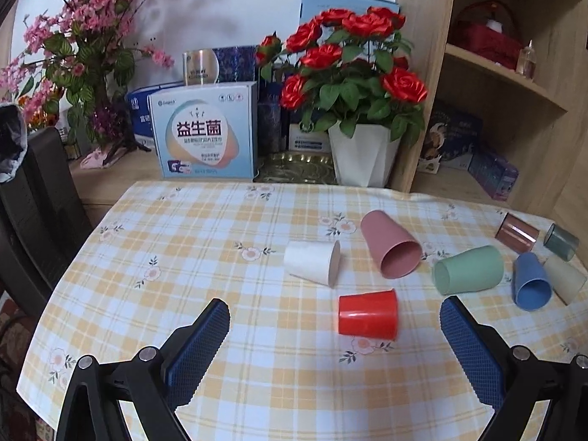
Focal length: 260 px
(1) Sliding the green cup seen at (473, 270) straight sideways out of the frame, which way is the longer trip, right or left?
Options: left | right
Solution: left
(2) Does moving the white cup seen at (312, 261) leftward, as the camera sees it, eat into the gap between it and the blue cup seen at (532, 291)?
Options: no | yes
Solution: no
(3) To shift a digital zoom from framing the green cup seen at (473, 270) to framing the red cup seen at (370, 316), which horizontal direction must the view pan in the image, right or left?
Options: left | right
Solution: left
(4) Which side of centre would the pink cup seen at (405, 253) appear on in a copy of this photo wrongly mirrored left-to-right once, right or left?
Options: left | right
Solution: left
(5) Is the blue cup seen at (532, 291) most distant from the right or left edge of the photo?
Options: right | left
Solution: left
